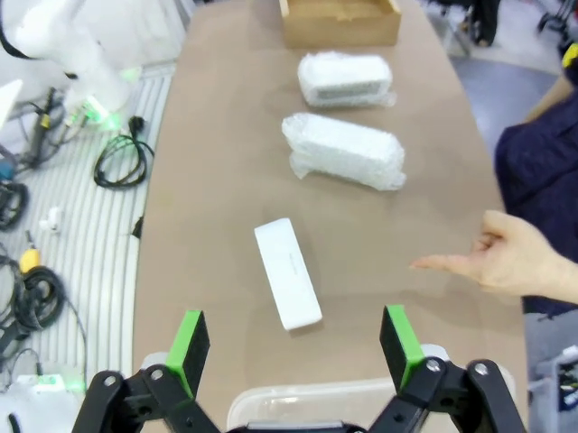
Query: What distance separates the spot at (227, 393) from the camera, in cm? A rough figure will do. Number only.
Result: 40
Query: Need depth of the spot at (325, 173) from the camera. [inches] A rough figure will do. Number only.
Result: 20
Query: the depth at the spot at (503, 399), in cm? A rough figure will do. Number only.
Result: 7
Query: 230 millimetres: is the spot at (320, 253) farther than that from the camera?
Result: Yes
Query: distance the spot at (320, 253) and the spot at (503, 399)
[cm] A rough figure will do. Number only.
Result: 40
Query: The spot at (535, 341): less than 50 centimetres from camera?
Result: No
